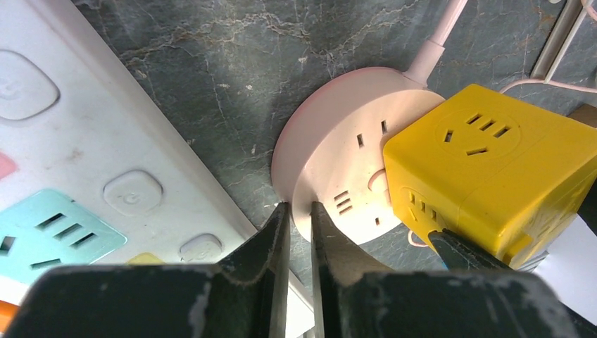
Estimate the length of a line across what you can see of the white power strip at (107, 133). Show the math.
True size ≈ 4.3 cm
Edge pixels: (32, 195), (150, 99)
Size in pixels = √((150 - 32)² + (195 - 99)²) = 152 px
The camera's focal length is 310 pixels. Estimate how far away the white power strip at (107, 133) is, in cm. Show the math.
Depth = focal length · true size / size in pixels = 310 · 4.3 / 152 = 8.8 cm
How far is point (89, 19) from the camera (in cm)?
9.3
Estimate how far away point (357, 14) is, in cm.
13.1
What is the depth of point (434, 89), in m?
0.181
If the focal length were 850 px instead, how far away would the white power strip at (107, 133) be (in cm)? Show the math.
Depth = focal length · true size / size in pixels = 850 · 4.3 / 152 = 24.0 cm
